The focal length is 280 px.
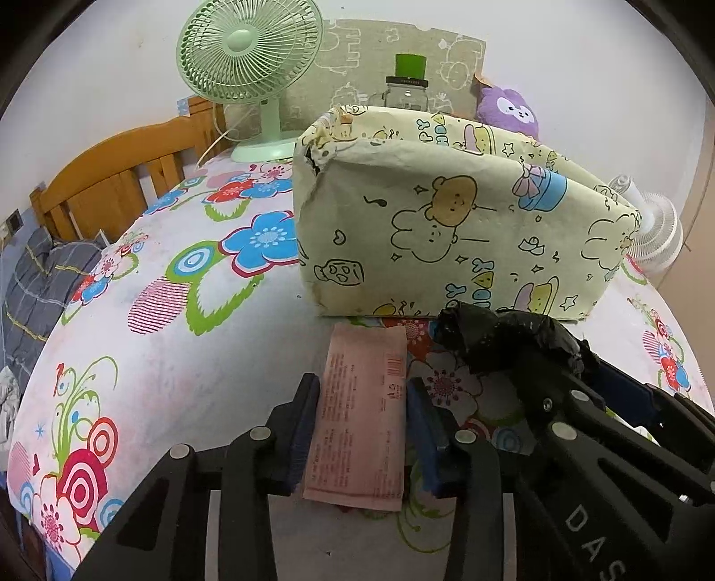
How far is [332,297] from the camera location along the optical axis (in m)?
0.141

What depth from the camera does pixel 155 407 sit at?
0.112m

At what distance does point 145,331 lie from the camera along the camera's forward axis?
0.476 ft

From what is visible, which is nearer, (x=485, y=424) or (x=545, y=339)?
(x=545, y=339)

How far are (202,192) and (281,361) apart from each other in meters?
0.300

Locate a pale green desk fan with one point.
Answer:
(248, 45)

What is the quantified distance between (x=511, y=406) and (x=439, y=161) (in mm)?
121

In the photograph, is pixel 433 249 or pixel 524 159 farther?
pixel 524 159

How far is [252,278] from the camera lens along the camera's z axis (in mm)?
181

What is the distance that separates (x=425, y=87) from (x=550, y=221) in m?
0.407

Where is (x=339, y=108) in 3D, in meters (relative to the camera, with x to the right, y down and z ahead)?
(-0.017, -0.163, 0.176)

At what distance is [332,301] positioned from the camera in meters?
0.144

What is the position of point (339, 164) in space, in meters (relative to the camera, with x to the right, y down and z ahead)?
(-0.007, -0.050, 0.084)

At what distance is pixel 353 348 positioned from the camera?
0.136m

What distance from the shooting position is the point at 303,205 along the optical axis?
0.101 meters

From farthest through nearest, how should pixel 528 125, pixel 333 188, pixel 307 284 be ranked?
1. pixel 528 125
2. pixel 307 284
3. pixel 333 188

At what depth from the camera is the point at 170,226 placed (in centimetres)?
23.8

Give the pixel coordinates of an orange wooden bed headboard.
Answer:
[107,174]

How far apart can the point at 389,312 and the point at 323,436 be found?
74 millimetres
